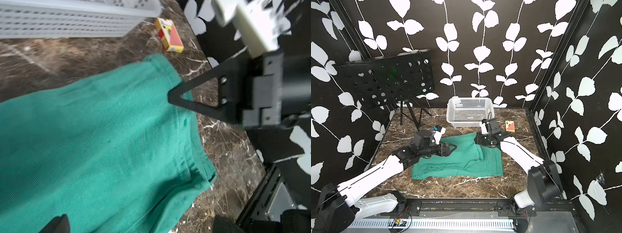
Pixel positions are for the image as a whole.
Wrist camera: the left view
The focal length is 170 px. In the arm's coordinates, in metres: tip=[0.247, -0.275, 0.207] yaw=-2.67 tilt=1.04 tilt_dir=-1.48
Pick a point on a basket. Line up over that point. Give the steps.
Basket: pixel (52, 24)
Spot straight below the gripper: (81, 221)
Error right in the picture ≈ -0.089 m
Error up in the picture ≈ 0.263 m
Picture right, in the arm's axes = (cos(yaw), sin(yaw)) = (cos(-2.67), sin(-2.67)) = (-0.891, -0.454)
Picture up, in the arm's axes = (-sin(yaw), cos(yaw)) = (0.454, -0.891)
Move = error right × picture right + error up × picture up = -0.089 × (-0.891, -0.454) + 0.263 × (0.454, -0.891) = (0.199, -0.194) m
New position = tip + move = (0.247, -0.275) + (0.199, -0.194) = (0.446, -0.469) m
Distance to move = √(0.199² + (-0.194)²) = 0.278 m
Already lined up (within 0.02 m)? 0.278 ≥ 0.02, so no
